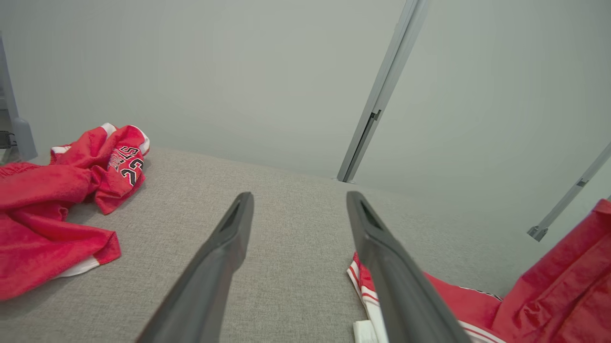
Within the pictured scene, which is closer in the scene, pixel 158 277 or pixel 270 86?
pixel 158 277

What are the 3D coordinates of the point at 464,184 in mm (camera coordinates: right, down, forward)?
(620, 73, 906)

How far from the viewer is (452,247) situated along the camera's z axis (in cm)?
37.9

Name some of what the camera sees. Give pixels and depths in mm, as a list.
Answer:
- pale grey wall (238,71): 636 mm
- crumpled red numbered jersey (57,204): 209 mm

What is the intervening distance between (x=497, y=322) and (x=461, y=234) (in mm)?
208

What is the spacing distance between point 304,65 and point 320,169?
335 millimetres

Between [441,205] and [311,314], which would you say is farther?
[441,205]

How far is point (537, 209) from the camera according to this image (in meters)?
1.002

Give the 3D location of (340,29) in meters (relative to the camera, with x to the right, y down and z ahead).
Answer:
(0.094, -0.361, 0.618)

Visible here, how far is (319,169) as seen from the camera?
80.7cm

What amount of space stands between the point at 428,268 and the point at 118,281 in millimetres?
351

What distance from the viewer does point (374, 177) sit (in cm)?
86.2

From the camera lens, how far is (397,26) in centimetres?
63.3

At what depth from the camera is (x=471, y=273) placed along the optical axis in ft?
1.088

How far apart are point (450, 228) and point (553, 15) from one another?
2.502 ft

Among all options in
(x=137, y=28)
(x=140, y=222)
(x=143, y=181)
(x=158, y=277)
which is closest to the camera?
(x=158, y=277)

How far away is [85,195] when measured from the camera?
23.5 centimetres

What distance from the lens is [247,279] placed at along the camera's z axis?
0.760 ft
